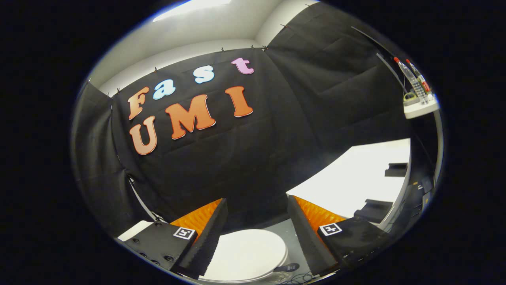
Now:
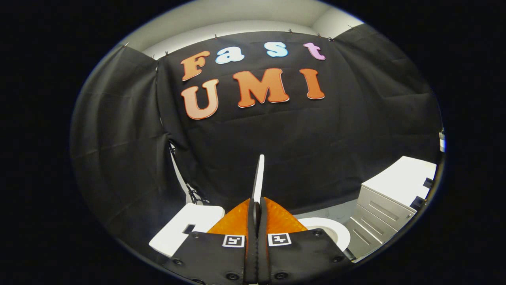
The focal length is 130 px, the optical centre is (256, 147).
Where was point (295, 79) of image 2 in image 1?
[221, 101]
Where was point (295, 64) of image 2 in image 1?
[221, 85]
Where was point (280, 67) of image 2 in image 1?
[207, 92]
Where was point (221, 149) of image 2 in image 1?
[169, 178]
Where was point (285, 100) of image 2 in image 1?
[212, 124]
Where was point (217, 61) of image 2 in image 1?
[154, 96]
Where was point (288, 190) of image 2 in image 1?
[241, 208]
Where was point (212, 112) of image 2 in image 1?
[153, 147]
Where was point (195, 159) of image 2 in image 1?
[153, 190]
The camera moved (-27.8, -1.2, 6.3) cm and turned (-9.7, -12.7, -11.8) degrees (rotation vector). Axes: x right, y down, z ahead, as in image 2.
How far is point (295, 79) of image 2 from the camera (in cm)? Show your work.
In image 1: (221, 101)
Lens distortion: too large to triangulate
Depth by eye ≈ 84.8 cm
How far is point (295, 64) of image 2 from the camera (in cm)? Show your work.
In image 1: (221, 85)
Lens distortion: too large to triangulate
Depth by eye ≈ 82.3 cm
